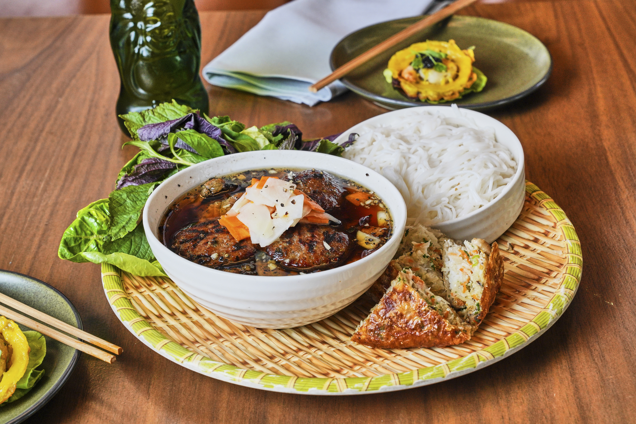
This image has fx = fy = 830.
- Length of the white bowl of rice noodles at (446, 168) (longest side), in m? Number only.
= 0.131
- What's the biggest dimension of the bowl of broth at (276, 259), in m? Number only.
= 0.148
- the white ceramic bowl at (273, 289), width
Use m. Number only.
= 0.136
